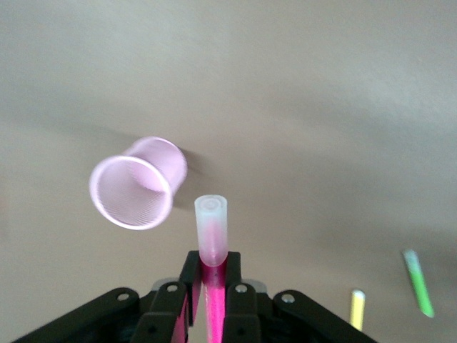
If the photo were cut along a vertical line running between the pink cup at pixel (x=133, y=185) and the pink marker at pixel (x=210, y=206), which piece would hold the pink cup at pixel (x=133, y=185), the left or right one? Left
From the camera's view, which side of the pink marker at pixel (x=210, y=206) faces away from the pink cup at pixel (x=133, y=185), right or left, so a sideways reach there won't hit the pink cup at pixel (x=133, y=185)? Right
